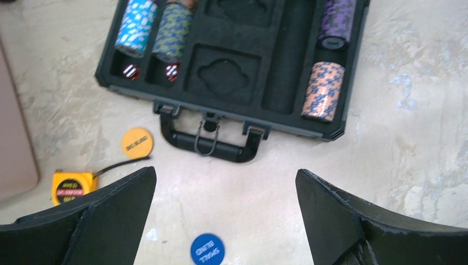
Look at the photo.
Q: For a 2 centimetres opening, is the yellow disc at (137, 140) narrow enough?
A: No
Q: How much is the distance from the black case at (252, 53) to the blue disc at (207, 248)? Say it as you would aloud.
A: Twenty-seven centimetres
